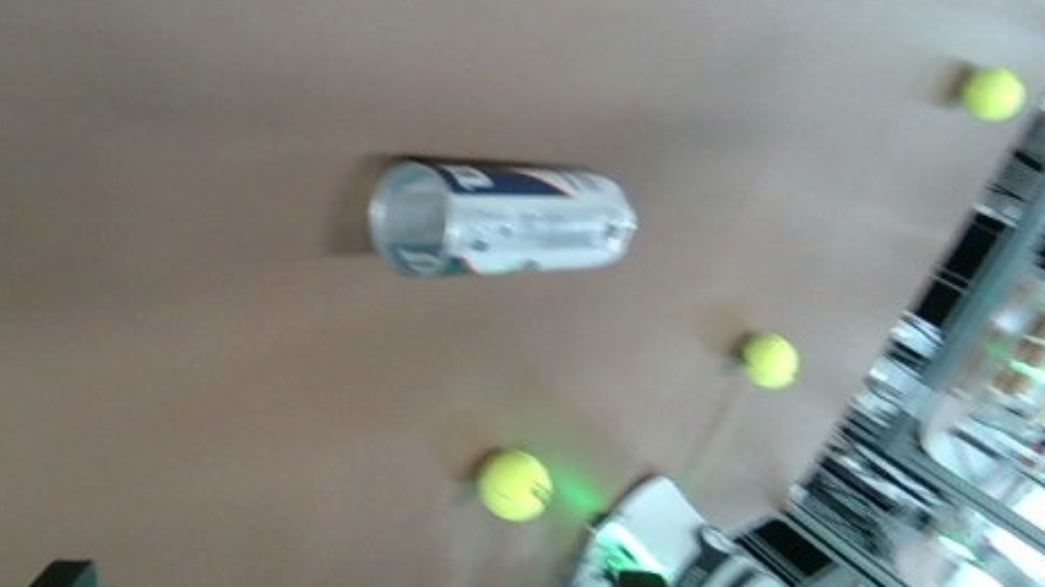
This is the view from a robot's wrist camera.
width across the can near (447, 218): 7.6 cm.
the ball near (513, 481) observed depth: 84.1 cm.
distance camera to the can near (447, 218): 55.6 cm.
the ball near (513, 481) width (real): 7.3 cm.
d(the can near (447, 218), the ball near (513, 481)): 37.3 cm.
